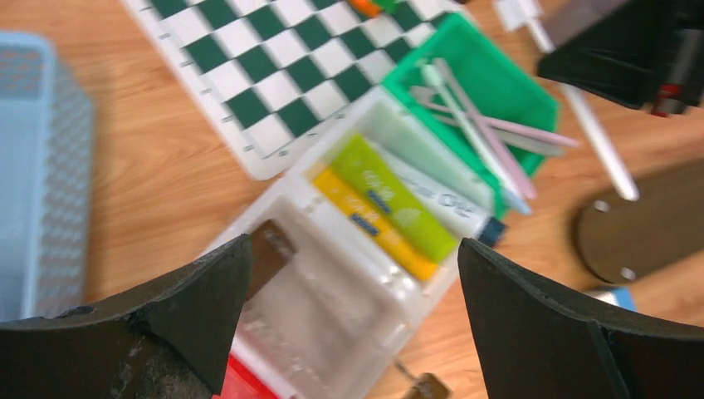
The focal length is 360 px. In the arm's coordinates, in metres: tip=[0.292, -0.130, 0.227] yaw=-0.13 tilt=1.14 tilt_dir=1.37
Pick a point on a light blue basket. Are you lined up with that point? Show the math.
Light blue basket: pixel (45, 103)
Where the gripper would land, going straight down: (320, 270)
Offset right in the picture: about -0.211 m
Offset up in the picture: about 0.111 m
Picture right, in the arm's axes = (cos(yaw), sin(yaw)) = (cos(-0.13), sin(-0.13)) = (0.992, -0.130)
Picture up, in the arm's axes = (-sin(yaw), cos(yaw)) = (0.130, 0.992)
Move = offset right * picture right + offset up * picture up = -0.211 * (0.992, -0.130) + 0.111 * (0.130, 0.992) = (-0.195, 0.138) m
New position = tip + move = (0.292, -0.130) + (-0.195, 0.138) = (0.097, 0.008) m
Length of the move = sqrt((-0.195)^2 + 0.138^2) = 0.239 m
Lined up (within 0.02 m)? 0.239 >= 0.02, so no
